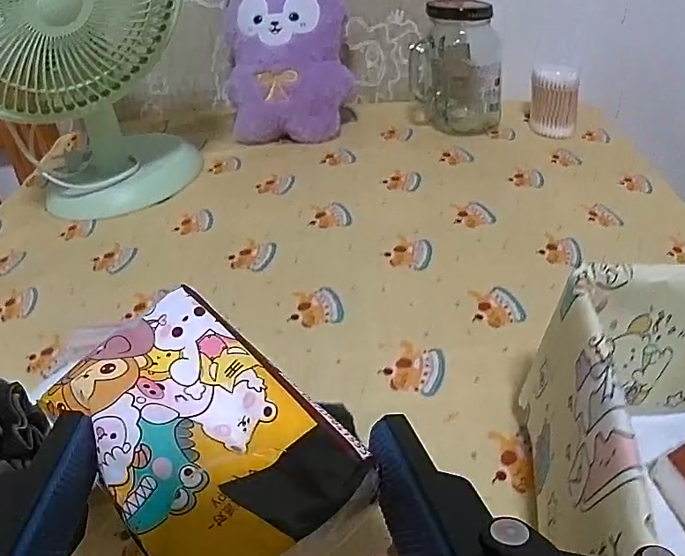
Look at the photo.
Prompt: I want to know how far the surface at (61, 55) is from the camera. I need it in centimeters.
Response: 35.0 centimetres.

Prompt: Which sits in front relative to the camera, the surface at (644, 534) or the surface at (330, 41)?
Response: The surface at (644, 534).

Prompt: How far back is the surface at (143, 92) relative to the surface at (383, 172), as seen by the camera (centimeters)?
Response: 13.9 centimetres.

